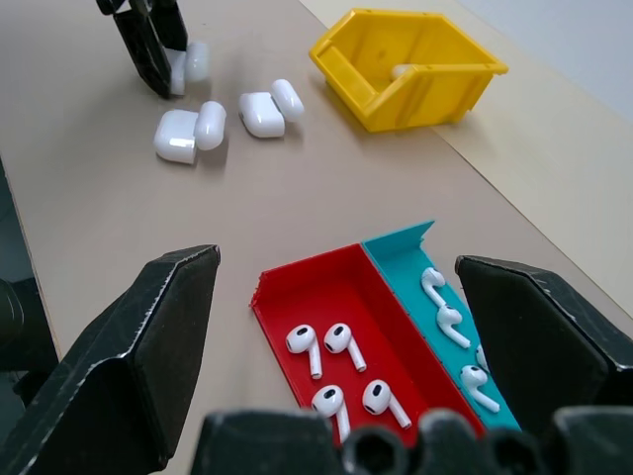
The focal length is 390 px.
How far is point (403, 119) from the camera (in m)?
0.399
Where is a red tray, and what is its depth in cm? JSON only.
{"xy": [321, 291], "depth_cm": 25.8}
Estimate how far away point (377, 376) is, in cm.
23.1
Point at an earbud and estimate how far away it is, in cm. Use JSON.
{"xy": [379, 398], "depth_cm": 21.3}
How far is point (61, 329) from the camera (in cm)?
20.6
